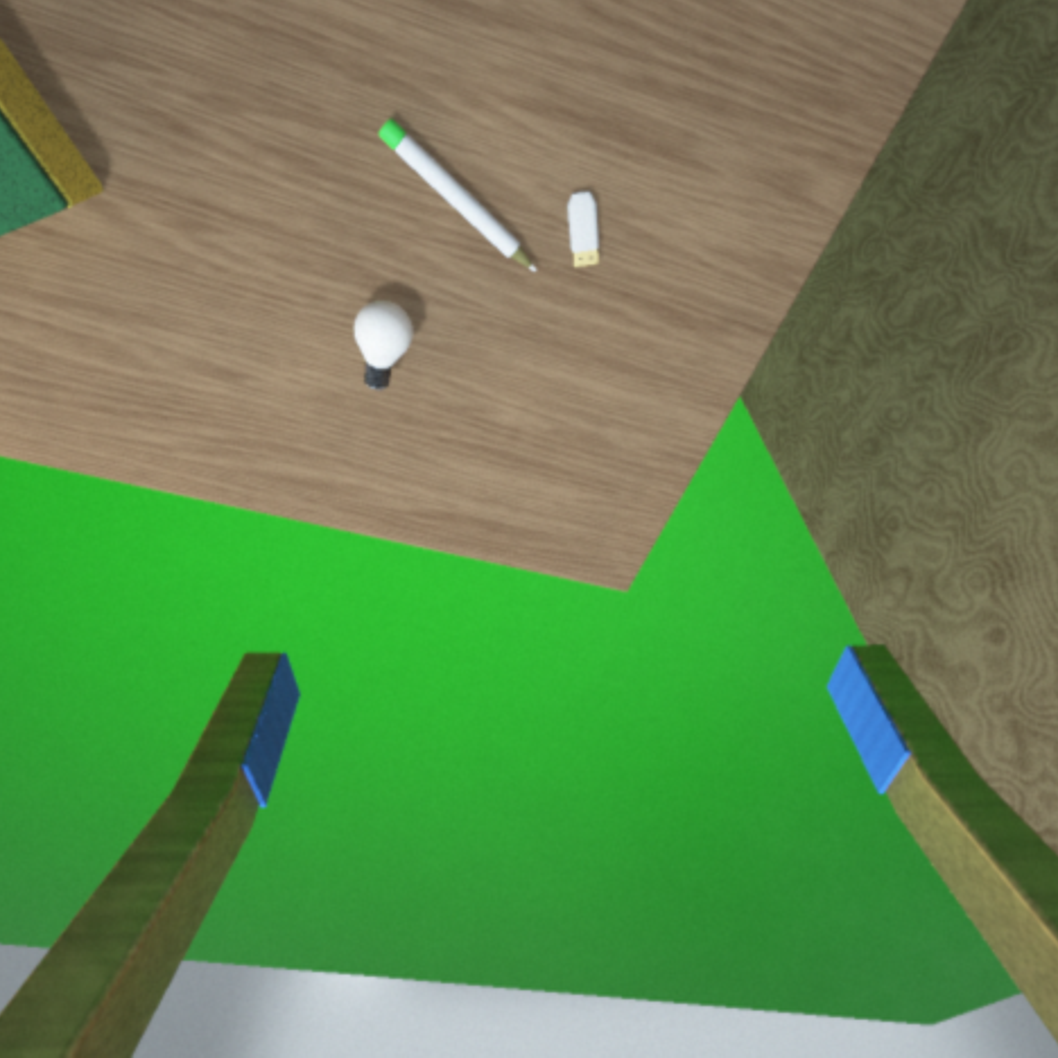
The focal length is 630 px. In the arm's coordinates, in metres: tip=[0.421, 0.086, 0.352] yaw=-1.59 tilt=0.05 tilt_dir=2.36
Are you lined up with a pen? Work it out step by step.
Pen: pixel (453, 191)
Spot straight below the gripper: (543, 186)
Gap right in the image ≈ -0.050 m
Gap up in the image ≈ -0.002 m
Image right, in the arm's axes = (cos(yaw), sin(yaw)) = (cos(-1.59), sin(-1.59)) = (-0.019, -1.000)
Image up, in the arm's axes = (-sin(yaw), cos(yaw)) = (1.000, -0.019)
Move = gap right * image right + gap up * image up = -0.050 * (-0.019, -1.000) + (-0.002) * (1.000, -0.019) = (-0.001, 0.050) m
New position = tip + move = (0.421, 0.086) + (-0.001, 0.050) = (0.420, 0.136) m
Length of the move = sqrt((-0.001)^2 + 0.050^2) = 0.050 m
Lined up (within 0.02 m)? 0.050 >= 0.02, so no
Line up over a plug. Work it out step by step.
Plug: pixel (584, 227)
Spot straight below the gripper: (543, 186)
Gap right in the image ≈ 0.024 m
Gap up in the image ≈ -0.020 m
Image right, in the arm's axes = (cos(yaw), sin(yaw)) = (cos(-1.59), sin(-1.59)) = (-0.019, -1.000)
Image up, in the arm's axes = (-sin(yaw), cos(yaw)) = (1.000, -0.019)
Move = gap right * image right + gap up * image up = 0.024 * (-0.019, -1.000) + (-0.020) * (1.000, -0.019) = (-0.020, -0.024) m
New position = tip + move = (0.421, 0.086) + (-0.020, -0.024) = (0.401, 0.062) m
Length of the move = sqrt((-0.020)^2 + (-0.024)^2) = 0.031 m
Lined up before moving (within 0.02 m)? 0.031 >= 0.02, so no
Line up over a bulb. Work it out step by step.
Bulb: pixel (383, 340)
Spot straight below the gripper: (543, 186)
Gap right in the image ≈ -0.095 m
Gap up in the image ≈ -0.079 m
Image right, in the arm's axes = (cos(yaw), sin(yaw)) = (cos(-1.59), sin(-1.59)) = (-0.019, -1.000)
Image up, in the arm's axes = (-sin(yaw), cos(yaw)) = (1.000, -0.019)
Move = gap right * image right + gap up * image up = -0.095 * (-0.019, -1.000) + (-0.079) * (1.000, -0.019) = (-0.077, 0.097) m
New position = tip + move = (0.421, 0.086) + (-0.077, 0.097) = (0.344, 0.183) m
Length of the move = sqrt((-0.077)^2 + 0.097^2) = 0.124 m
Lined up before moving (within 0.02 m)? 0.124 >= 0.02, so no
